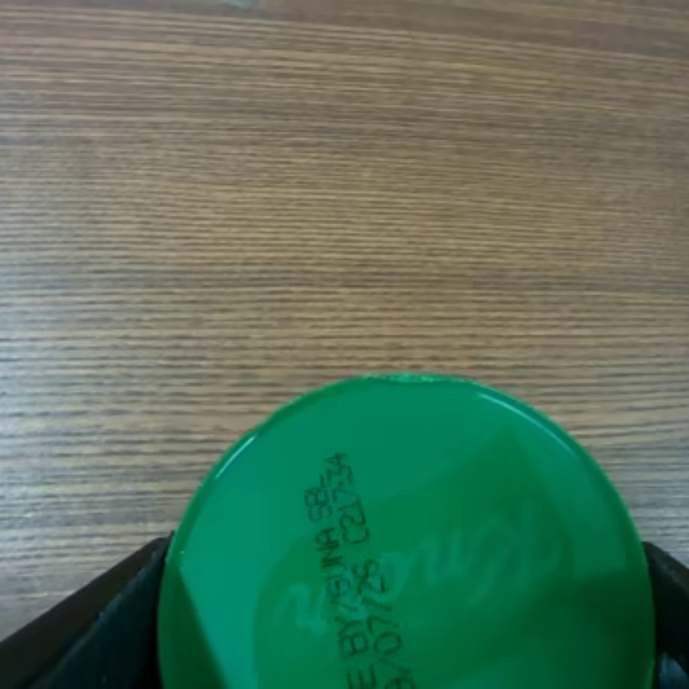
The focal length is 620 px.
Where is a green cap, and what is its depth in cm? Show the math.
Position in the image: (404, 552)
Edges: (177, 532), (636, 532)
Apparent span = 636 - 177 = 459 px
Physical span ~ 5.9 cm
Depth = focal length * physical span / apparent span = 620 * 5.9 / 459 = 8.0 cm
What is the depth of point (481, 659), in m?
0.07
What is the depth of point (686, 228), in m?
0.23
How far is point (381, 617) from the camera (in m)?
0.07
